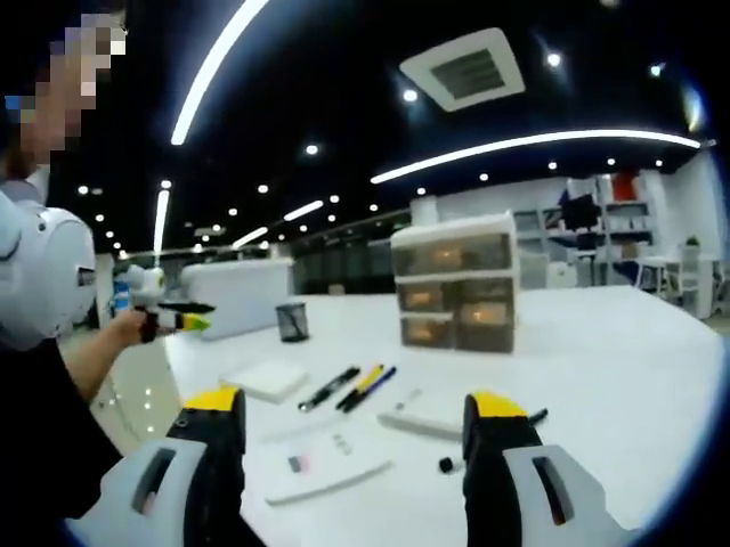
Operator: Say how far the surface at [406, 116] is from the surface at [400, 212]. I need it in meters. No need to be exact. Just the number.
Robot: 3.02
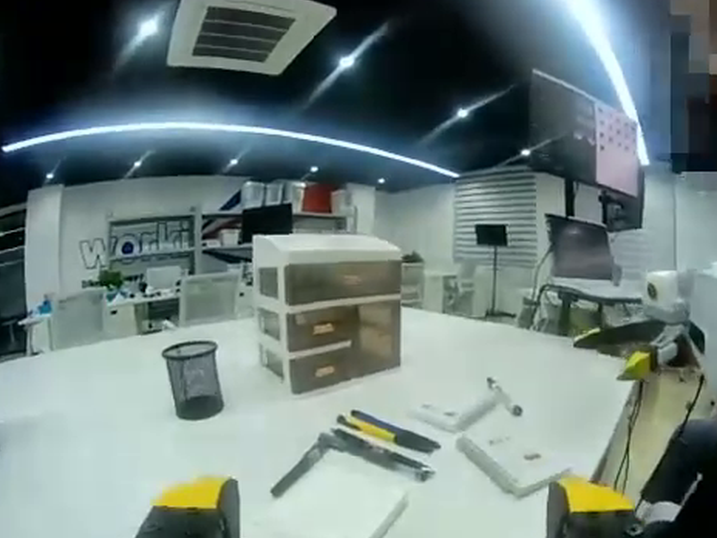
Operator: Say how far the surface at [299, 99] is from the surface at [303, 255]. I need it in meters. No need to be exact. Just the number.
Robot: 3.47
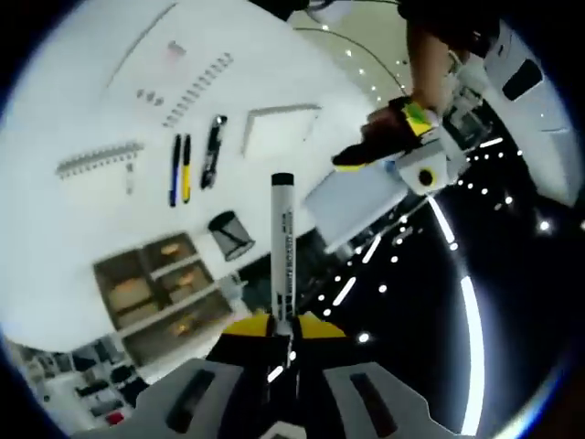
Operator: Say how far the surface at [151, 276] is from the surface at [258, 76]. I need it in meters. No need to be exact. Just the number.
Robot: 0.35
